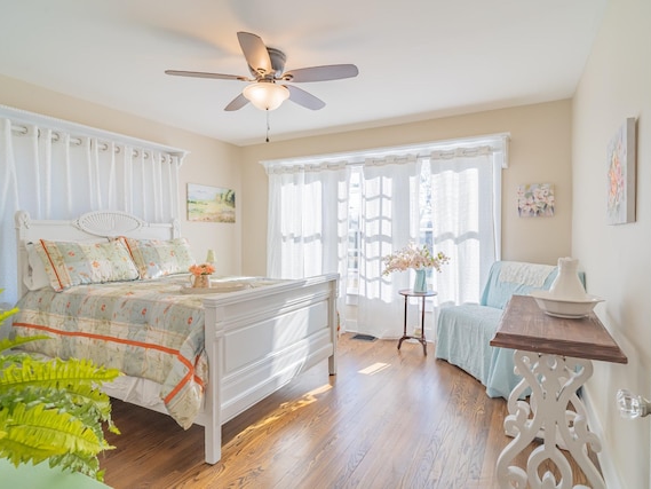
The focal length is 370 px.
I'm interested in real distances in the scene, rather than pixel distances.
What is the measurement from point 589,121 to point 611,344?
1884 millimetres

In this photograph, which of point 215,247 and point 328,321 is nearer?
point 328,321

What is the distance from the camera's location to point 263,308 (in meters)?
2.32

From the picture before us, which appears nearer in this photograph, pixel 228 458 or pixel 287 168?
pixel 228 458

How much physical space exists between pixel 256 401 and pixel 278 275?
2746 mm

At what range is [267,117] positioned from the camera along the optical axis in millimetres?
3852

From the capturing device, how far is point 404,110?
3752mm

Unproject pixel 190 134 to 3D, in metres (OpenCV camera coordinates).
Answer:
(-1.67, -1.35, 4.54)

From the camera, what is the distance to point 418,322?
4191 mm

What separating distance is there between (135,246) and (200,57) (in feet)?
5.94

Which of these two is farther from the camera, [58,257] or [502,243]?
[502,243]

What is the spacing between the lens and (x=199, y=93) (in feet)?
10.8

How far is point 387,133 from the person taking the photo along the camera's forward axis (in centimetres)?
420

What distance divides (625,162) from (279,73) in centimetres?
206

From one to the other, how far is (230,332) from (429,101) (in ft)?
9.16

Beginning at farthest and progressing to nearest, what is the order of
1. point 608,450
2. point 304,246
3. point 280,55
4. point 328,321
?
point 304,246 > point 328,321 > point 280,55 > point 608,450

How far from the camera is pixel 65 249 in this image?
9.47ft

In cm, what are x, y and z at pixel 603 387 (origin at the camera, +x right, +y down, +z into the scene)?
(157, 81, 205)

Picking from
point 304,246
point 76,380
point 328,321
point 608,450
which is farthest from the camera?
point 304,246

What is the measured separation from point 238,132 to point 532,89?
321cm

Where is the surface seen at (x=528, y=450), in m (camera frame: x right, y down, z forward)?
(1.13, 1.15, 2.05)

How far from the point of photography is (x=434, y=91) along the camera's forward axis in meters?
3.24

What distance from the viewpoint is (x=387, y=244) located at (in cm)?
426
